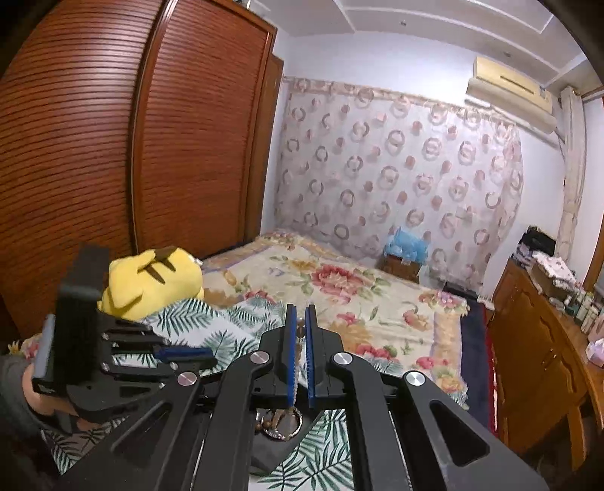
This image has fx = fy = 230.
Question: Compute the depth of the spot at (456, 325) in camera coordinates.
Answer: About 0.96 m

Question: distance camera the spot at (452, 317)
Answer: About 1.02 m

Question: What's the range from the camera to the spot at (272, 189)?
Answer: About 2.36 m

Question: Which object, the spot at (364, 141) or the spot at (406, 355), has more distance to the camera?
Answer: The spot at (364, 141)

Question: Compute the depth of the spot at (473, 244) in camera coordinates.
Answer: About 1.59 m

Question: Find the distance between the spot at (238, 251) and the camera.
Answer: About 1.26 m

